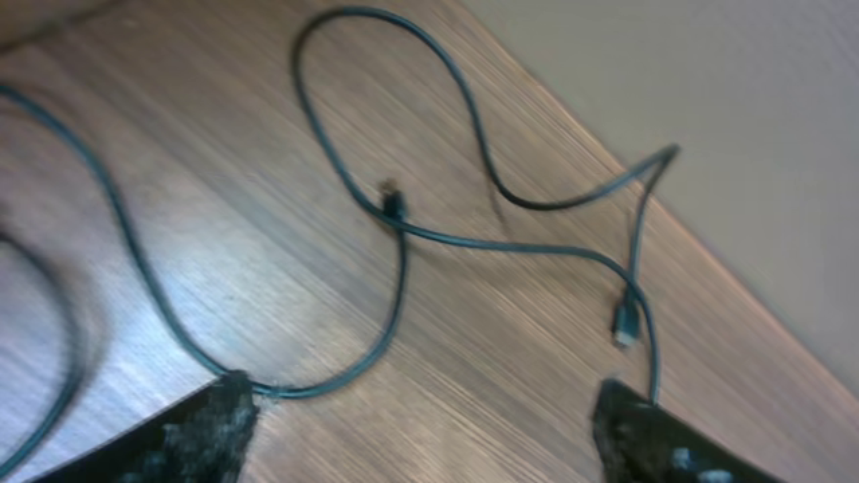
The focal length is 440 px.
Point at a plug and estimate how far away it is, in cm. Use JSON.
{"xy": [627, 317], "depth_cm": 34.3}
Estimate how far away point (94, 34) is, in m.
0.266
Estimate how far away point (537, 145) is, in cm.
37.5
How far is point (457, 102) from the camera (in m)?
0.357
